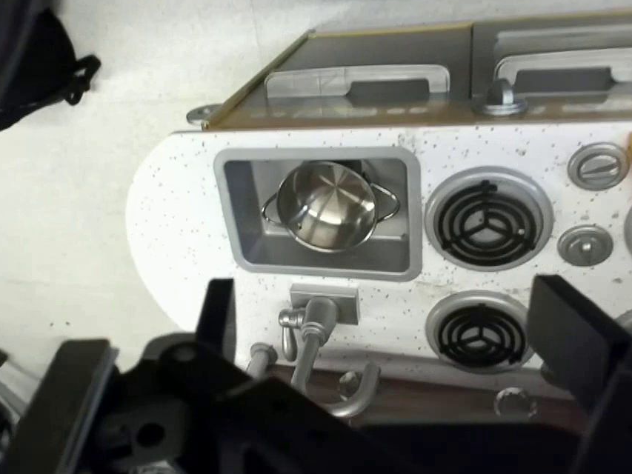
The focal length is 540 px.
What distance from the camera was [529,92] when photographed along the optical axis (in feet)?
2.138

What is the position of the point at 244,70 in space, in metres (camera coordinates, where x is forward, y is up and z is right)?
(1.260, 0.388, -0.169)

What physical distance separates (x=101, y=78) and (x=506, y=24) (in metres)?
0.962

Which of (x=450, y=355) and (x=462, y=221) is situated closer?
(x=462, y=221)

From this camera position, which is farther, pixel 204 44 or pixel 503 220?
pixel 204 44

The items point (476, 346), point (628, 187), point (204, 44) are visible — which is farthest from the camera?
point (204, 44)

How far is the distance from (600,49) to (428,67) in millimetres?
198

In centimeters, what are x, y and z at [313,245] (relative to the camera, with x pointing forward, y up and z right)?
(72.5, -1.1, -0.5)

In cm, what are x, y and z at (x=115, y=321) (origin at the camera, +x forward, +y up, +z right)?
(185.0, -29.1, -69.5)

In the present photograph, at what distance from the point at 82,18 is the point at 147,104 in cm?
24.4

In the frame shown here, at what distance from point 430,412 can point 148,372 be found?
691 mm

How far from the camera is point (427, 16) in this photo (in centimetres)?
110.4

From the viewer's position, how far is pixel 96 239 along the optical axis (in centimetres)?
166.3

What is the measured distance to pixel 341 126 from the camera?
0.634 meters

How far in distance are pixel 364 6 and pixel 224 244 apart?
0.652 meters

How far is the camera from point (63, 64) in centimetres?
124.6

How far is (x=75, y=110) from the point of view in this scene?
1.429 metres

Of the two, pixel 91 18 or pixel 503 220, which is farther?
pixel 91 18

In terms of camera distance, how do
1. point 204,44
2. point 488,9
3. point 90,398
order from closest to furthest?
point 90,398 → point 488,9 → point 204,44

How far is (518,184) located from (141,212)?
0.497m

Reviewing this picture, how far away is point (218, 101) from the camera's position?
4.314ft

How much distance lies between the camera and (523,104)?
601mm

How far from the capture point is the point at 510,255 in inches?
24.74
